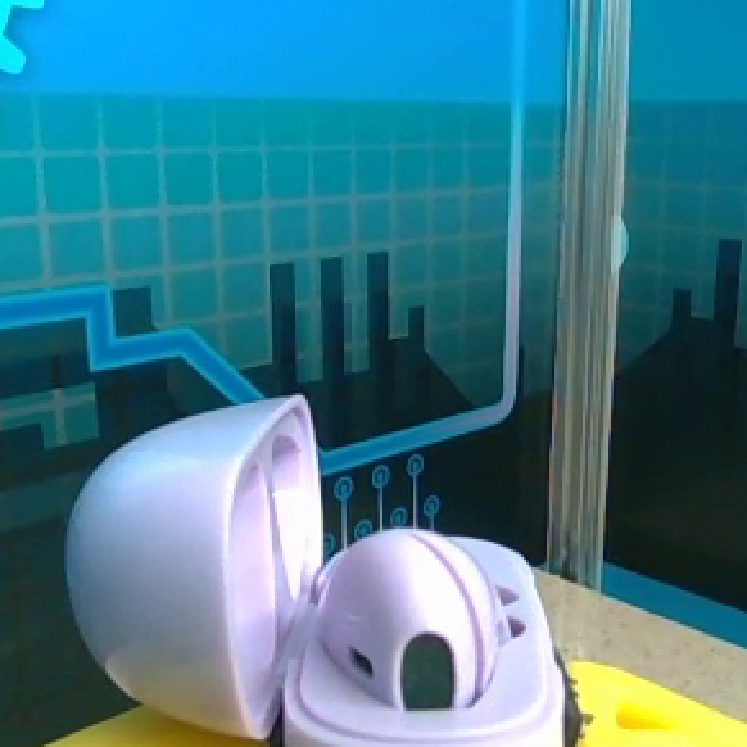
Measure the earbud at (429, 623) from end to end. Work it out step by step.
Physical span ≈ 1.3 cm
Opposite edges: (323, 599), (500, 640)
Span in pixels = sqrt((500 - 323)^2 + (640 - 599)^2) = 182 px
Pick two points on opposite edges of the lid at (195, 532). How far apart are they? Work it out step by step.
Physical span ≈ 2.4 cm
Opposite edges: (195, 417), (195, 725)
Span in pixels = 725 - 417 = 308 px
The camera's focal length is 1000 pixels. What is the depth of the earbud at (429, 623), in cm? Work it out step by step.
Depth = focal length * physical span / span in pixels = 1000 * 1.3 / 182 = 7.1 cm
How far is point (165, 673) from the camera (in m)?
0.067
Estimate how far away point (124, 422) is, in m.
0.602
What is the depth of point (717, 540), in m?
0.842
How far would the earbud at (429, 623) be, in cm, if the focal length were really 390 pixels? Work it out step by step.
Depth = focal length * physical span / span in pixels = 390 * 1.3 / 182 = 2.8 cm
